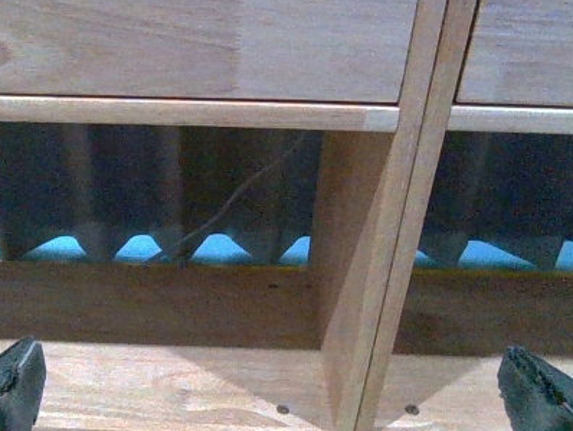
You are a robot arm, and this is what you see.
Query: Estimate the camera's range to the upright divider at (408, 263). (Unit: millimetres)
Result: 483 mm
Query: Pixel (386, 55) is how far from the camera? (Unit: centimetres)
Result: 39.4 cm
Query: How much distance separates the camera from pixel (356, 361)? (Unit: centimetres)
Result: 53.0 cm
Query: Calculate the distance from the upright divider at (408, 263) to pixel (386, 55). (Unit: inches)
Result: 6.8 in
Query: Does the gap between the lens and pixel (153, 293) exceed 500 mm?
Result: Yes
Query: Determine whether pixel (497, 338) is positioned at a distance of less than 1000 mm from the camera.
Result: Yes
